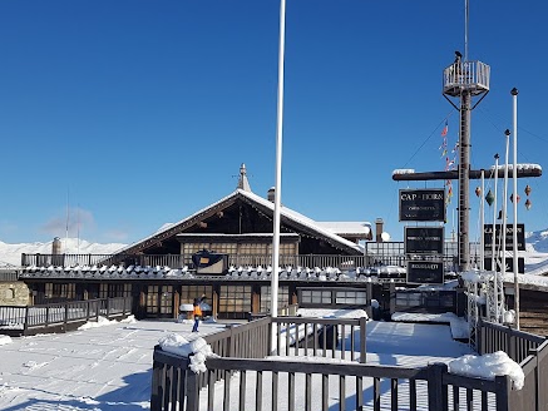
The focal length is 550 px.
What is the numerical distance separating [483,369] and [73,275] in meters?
30.4

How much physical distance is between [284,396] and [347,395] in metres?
1.03

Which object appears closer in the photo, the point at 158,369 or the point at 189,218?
the point at 158,369

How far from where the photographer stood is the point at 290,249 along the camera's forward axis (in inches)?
1202

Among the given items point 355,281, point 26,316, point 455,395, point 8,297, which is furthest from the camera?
point 8,297

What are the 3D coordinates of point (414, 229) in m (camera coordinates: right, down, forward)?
(5.50, 0.96, 21.48)

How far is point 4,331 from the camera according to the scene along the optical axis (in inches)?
880

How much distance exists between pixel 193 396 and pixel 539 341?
15.3ft

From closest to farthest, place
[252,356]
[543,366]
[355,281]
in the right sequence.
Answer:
[543,366]
[252,356]
[355,281]

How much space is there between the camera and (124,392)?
35.3 ft

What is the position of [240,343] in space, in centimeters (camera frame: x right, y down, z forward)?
(-55, 226, 905)

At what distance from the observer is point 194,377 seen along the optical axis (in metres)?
5.78

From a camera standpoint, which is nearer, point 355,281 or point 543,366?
point 543,366

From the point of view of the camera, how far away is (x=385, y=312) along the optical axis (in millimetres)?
25320

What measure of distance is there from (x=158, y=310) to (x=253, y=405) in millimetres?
25746

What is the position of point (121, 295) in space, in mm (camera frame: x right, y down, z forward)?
(-8974, 5282, 33032)

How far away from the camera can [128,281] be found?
31214 millimetres

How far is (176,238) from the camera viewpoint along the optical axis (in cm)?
3259

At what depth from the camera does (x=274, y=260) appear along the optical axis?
40.4ft

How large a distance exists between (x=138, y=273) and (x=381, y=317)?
45.1 feet

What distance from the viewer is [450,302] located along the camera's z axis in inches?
924

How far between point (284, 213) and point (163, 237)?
7363mm

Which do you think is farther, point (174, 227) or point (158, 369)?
point (174, 227)
